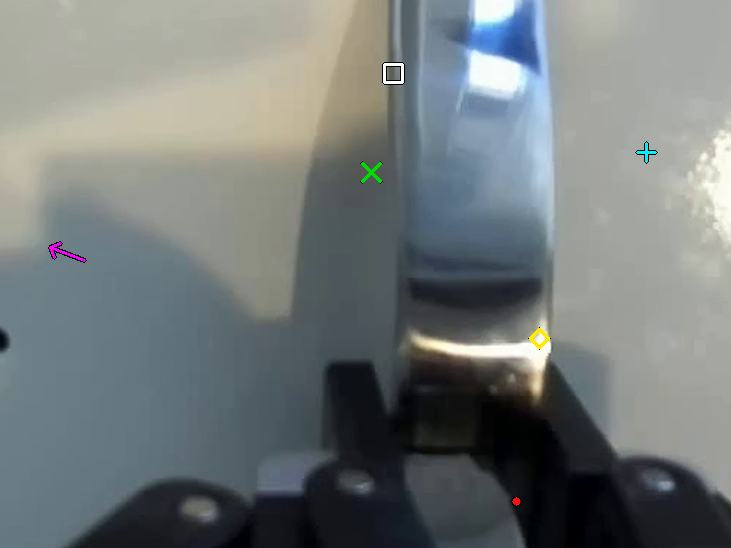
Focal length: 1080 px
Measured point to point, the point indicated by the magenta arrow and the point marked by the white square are 60 mm apart.
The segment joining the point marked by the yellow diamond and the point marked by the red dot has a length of 29 mm.
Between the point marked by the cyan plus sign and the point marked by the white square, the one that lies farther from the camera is the point marked by the cyan plus sign.
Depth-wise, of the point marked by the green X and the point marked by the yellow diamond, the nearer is the point marked by the yellow diamond.
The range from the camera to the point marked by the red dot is 162 mm.
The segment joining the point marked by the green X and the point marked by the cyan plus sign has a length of 43 mm.
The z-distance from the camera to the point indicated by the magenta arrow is 167 mm.
